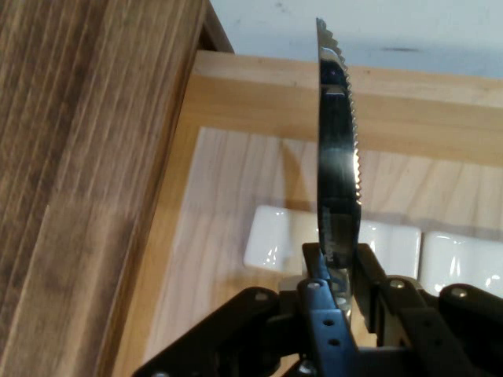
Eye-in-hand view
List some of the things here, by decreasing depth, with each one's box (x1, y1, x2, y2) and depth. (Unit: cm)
1. white ceramic dish: [244, 206, 421, 278]; 30.4 cm
2. light wooden drawer: [116, 52, 503, 376]; 30.3 cm
3. white ceramic dish: [419, 232, 503, 297]; 27.9 cm

